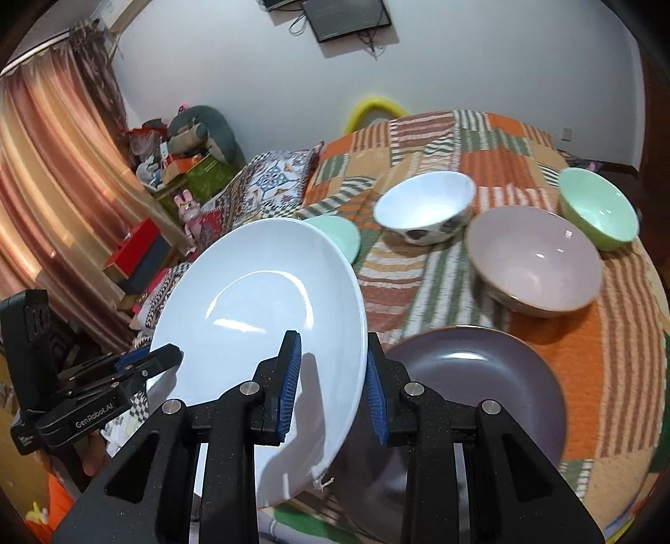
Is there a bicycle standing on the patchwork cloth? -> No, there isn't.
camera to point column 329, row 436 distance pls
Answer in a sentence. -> Relative to the camera, point column 329, row 436 sits at a depth of 0.090 m.
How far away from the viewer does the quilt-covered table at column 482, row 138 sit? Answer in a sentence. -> Judging by eye, the quilt-covered table at column 482, row 138 is 0.478 m from the camera.
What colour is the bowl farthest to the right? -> The bowl farthest to the right is light green.
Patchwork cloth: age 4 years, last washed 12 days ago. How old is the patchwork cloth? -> 4 years
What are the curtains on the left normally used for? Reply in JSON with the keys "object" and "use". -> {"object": "curtains", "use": "covering a window to block light and give privacy"}
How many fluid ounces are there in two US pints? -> 32 fluid ounces
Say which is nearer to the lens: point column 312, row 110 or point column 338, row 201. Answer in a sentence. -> Looking at point column 312, row 110 and point column 338, row 201, what sits nearer the lens is point column 338, row 201.
